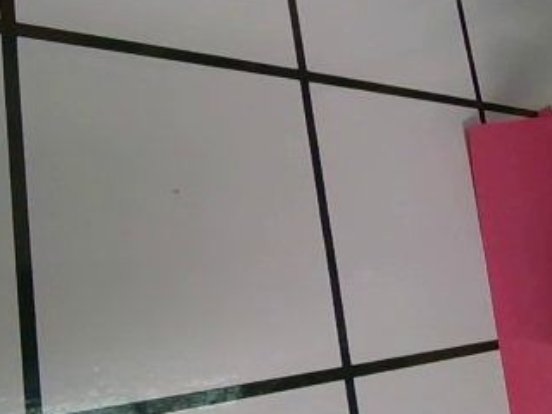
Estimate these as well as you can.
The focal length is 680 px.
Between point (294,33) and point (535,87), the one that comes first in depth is point (294,33).
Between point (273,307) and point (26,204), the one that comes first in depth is point (26,204).
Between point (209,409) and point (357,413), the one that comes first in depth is point (209,409).
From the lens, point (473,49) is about 305 mm away.
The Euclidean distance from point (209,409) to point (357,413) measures 55 mm.
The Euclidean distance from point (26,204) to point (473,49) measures 215 mm.
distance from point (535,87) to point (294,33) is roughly 149 mm
